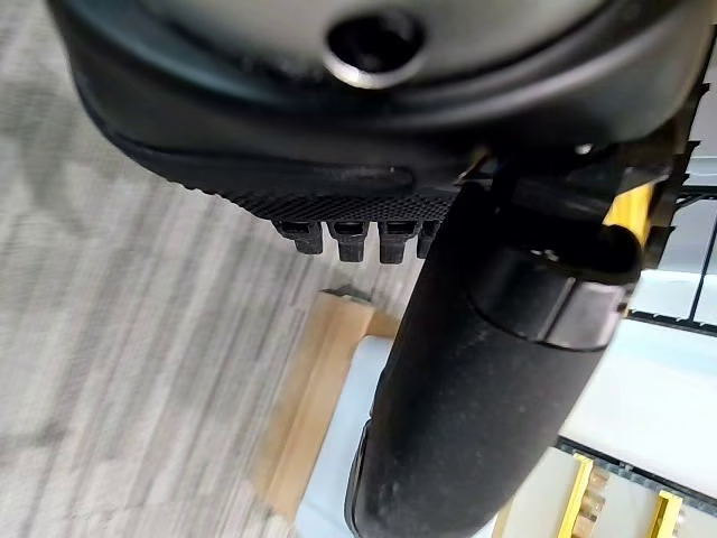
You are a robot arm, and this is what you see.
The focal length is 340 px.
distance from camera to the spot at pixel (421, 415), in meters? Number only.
0.081
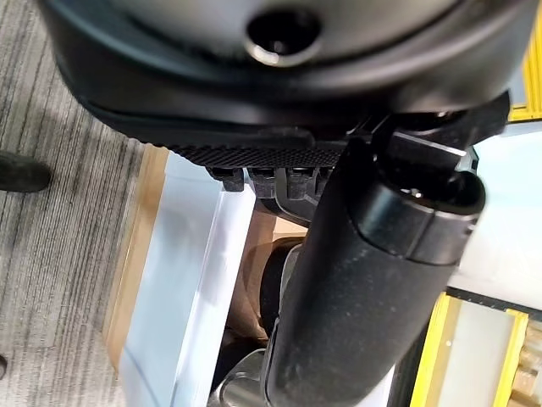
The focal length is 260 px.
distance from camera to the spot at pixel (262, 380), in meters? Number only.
0.110
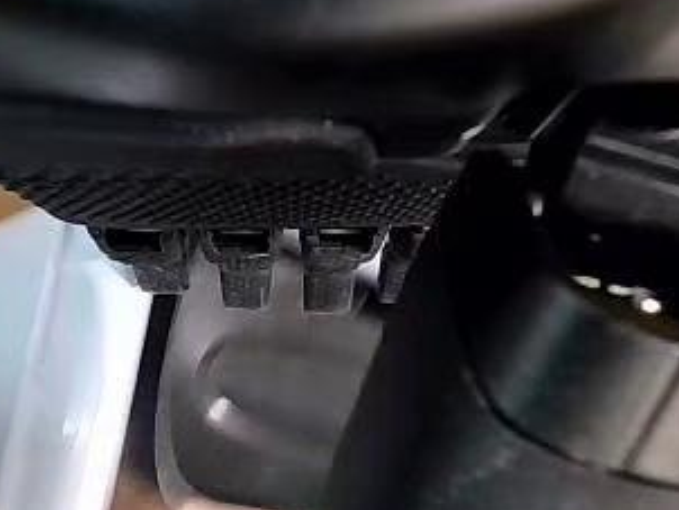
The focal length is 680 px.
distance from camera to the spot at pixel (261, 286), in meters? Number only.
0.165
